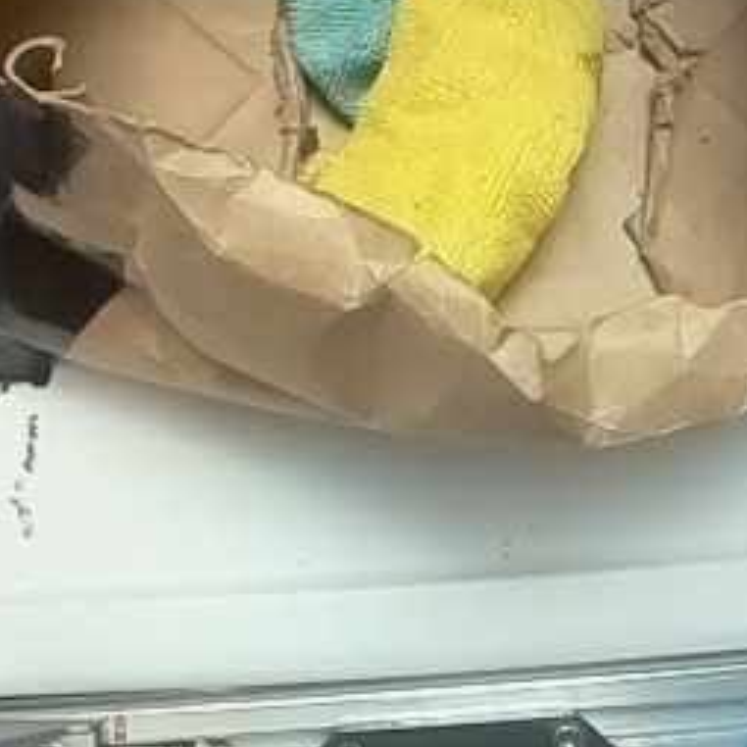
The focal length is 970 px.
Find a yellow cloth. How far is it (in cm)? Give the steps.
Pixel: (460, 157)
Opposite edges: (400, 6), (596, 101)
Apparent span = √((596 - 400)² + (101 - 6)²) = 218 px
Physical span ≈ 5.8 cm
Distance from the camera = focal length · physical span / apparent span = 970 · 5.8 / 218 = 25.8 cm
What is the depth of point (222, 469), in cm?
27.9
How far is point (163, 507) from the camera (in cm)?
27.8
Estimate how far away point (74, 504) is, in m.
0.279
